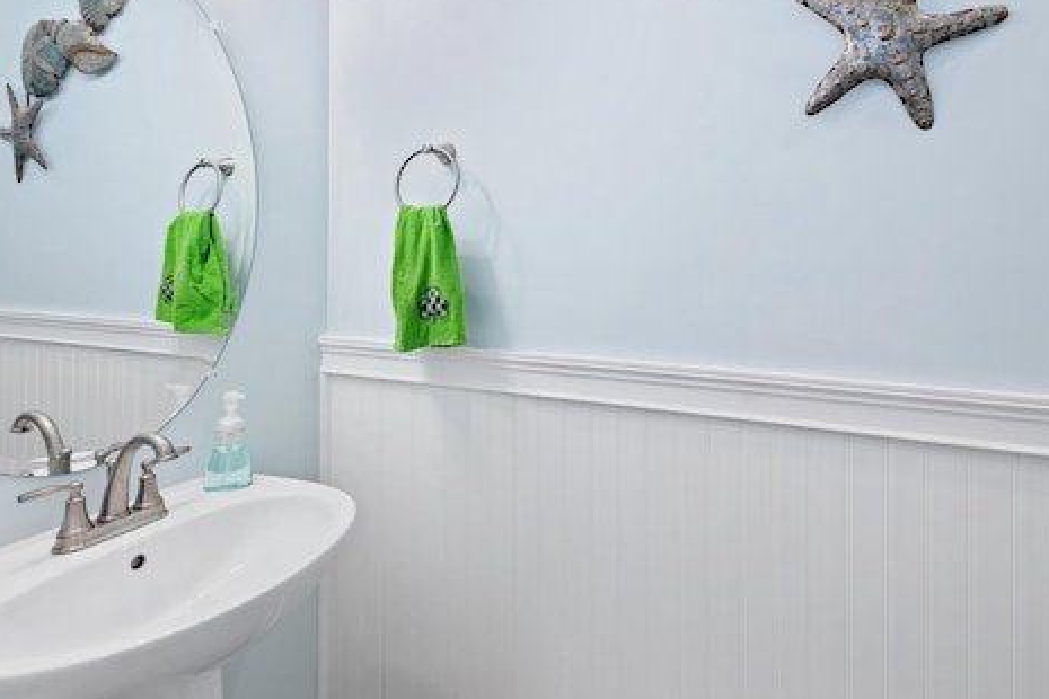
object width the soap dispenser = 58 millimeters
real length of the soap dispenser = 152 millimeters
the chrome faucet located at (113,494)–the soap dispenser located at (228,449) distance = 178 millimeters
